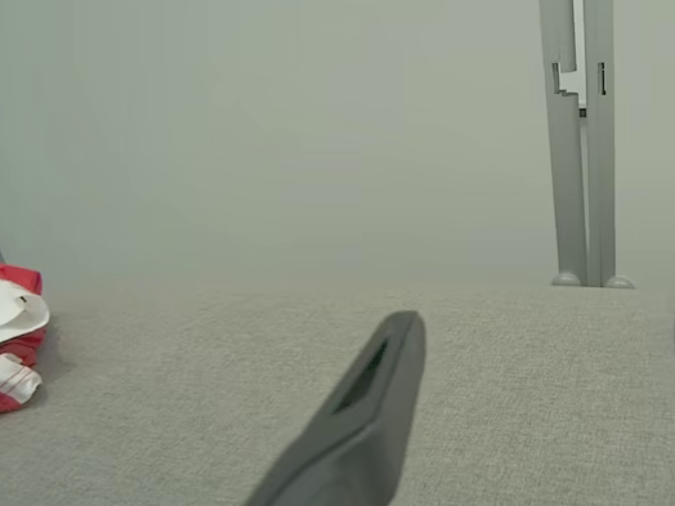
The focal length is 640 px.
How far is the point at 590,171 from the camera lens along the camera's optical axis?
0.71m

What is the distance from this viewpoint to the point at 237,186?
0.98 meters

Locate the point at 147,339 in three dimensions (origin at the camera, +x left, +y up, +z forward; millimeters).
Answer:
(134, -65, 525)

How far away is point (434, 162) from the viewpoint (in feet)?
2.67

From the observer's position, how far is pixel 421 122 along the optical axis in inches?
31.53

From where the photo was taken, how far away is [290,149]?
90.9 centimetres

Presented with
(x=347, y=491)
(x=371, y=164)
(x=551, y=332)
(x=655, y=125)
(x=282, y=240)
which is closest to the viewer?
(x=347, y=491)

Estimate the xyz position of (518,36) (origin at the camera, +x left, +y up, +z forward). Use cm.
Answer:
(-20.1, 24.7, 70.2)

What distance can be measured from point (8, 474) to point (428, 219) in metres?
0.56

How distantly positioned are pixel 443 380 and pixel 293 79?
584mm

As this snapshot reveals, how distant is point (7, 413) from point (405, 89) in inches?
20.91

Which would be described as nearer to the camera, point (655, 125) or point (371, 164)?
point (655, 125)

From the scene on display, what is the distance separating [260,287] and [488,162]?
34.2 centimetres

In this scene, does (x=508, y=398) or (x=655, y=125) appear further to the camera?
(x=655, y=125)

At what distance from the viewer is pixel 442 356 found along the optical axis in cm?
40.2

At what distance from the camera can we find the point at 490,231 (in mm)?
814

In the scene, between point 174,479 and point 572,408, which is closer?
point 572,408

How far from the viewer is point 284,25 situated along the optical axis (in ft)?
2.76

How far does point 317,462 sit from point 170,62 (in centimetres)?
92.9

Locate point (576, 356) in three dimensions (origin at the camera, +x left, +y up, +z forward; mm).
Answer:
(-143, -63, 367)

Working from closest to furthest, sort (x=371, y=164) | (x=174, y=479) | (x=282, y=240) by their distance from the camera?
(x=174, y=479) → (x=371, y=164) → (x=282, y=240)

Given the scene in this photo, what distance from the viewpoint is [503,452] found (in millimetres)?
303

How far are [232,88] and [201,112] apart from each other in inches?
2.55
